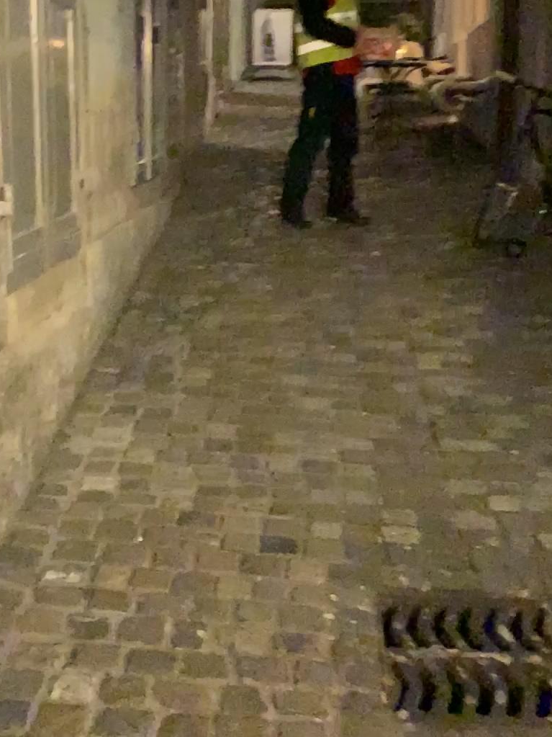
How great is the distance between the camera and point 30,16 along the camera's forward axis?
296 cm

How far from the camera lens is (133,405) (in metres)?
3.67

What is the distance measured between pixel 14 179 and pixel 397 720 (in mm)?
1582

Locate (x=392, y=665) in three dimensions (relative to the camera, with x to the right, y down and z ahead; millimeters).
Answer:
(235, 603, 2353)

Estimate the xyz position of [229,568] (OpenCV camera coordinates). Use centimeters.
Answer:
(-11, 47, 270)

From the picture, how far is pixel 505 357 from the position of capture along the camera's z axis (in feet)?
14.2

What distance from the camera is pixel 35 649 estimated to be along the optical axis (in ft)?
7.50

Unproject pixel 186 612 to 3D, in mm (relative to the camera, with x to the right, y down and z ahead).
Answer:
(-193, 527, 2488)

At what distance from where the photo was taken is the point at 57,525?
2.83m

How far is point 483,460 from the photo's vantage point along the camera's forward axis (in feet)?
11.2

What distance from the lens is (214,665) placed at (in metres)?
2.29

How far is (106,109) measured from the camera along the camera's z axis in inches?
187

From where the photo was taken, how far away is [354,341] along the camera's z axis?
177 inches
